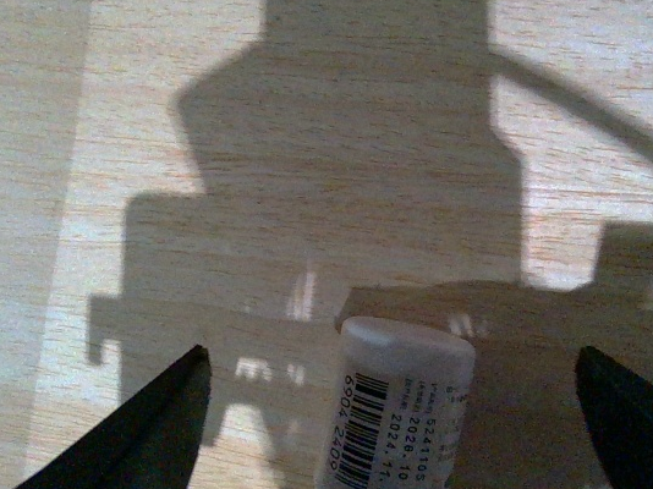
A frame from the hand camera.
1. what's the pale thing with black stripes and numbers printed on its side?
it's a small white cylindrical container with a barcode on it.
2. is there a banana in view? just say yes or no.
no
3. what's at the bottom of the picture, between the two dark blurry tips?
a small white container
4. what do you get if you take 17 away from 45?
28
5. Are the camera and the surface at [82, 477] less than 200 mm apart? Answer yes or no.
Yes
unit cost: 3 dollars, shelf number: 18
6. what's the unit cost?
3 dollars
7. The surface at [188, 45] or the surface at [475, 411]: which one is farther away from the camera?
The surface at [188, 45]
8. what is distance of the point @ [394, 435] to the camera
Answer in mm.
90 mm
